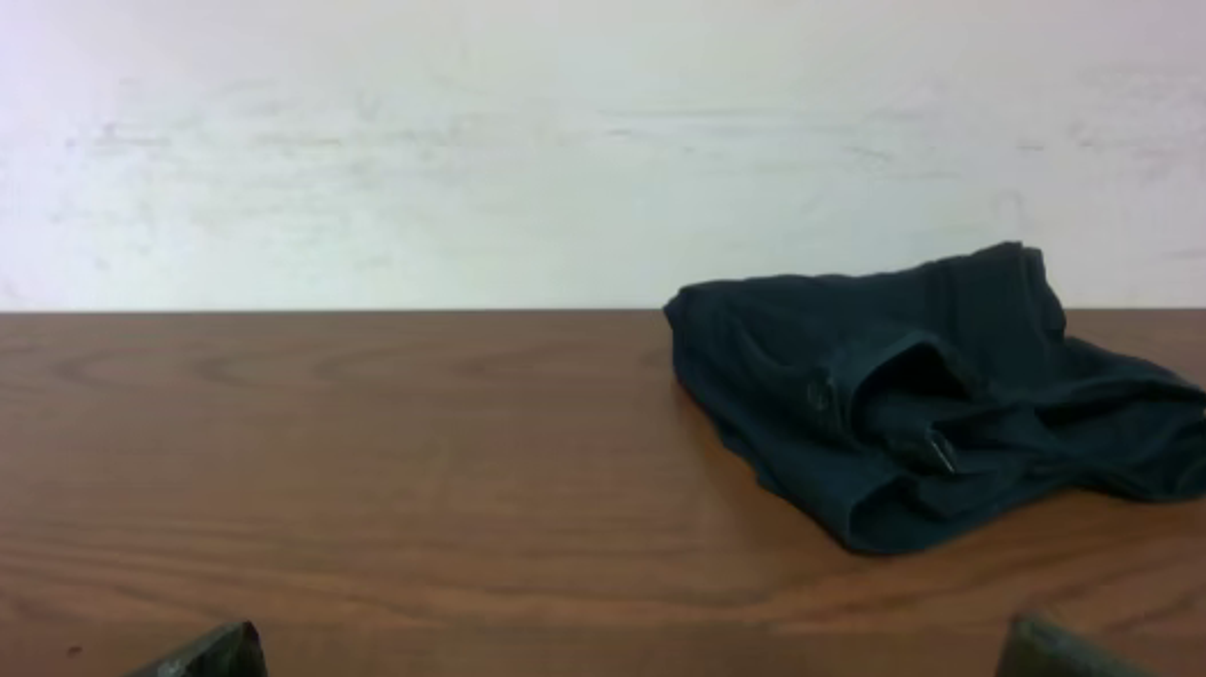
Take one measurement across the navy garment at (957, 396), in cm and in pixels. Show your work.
True size ~ 24.0 cm
Edge pixels: (717, 428), (1164, 370)
Size in pixels = sqrt((1164 - 717)**2 + (428 - 370)**2) = 451 px
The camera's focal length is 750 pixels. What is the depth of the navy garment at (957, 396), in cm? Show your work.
Distance = focal length * true size / size in pixels = 750 * 24.0 / 451 = 39.9 cm
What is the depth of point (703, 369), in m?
0.474
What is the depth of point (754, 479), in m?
0.417
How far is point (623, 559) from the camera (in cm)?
36.3
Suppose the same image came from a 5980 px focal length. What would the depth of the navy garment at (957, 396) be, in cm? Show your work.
Distance = focal length * true size / size in pixels = 5980 * 24.0 / 451 = 318.2 cm
